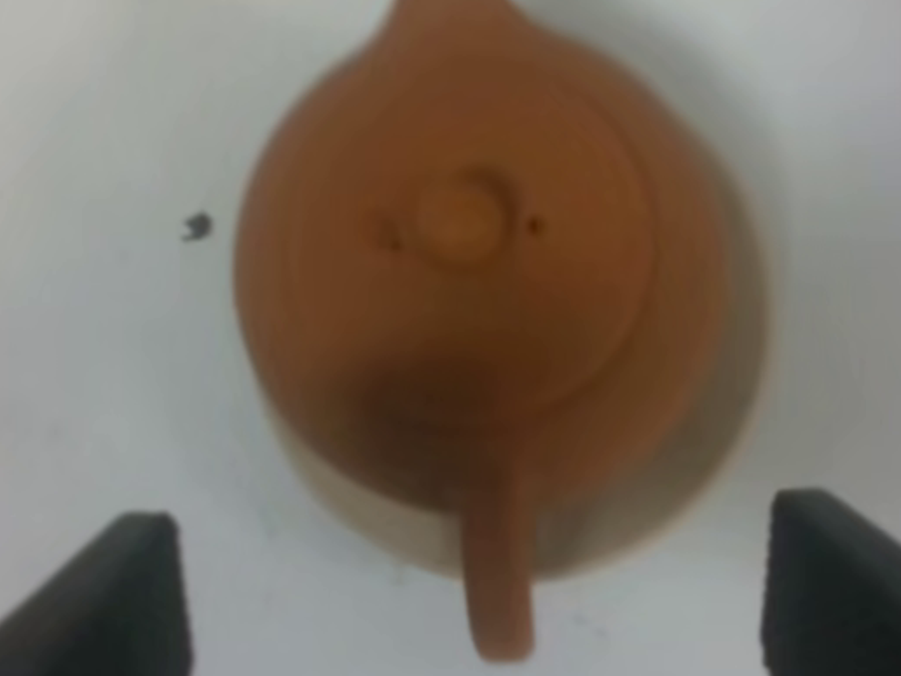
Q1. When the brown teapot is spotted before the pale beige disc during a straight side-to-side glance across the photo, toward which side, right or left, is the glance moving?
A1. right

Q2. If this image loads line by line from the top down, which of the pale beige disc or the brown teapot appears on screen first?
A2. the brown teapot

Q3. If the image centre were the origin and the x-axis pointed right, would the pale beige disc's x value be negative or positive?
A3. positive

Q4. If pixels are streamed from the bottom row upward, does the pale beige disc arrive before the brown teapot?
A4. yes

